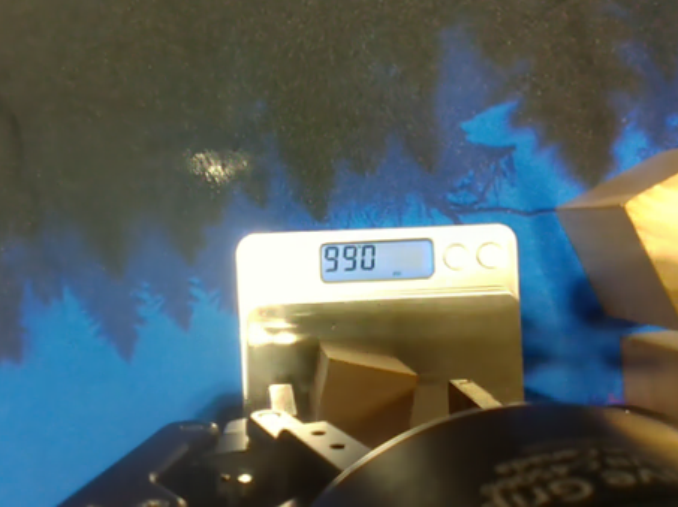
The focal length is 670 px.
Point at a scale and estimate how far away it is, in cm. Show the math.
Location: (403, 292)
Opposite edges: (242, 333), (520, 322)
Size in the image = √((520 − 242)² + (333 − 322)²) = 278 px
Actual size ≈ 10.4 cm
Depth = focal length × actual size / size in the image = 670 × 10.4 / 278 = 25.1 cm
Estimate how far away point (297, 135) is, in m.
0.26
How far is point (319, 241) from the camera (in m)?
0.25
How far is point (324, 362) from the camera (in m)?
0.23
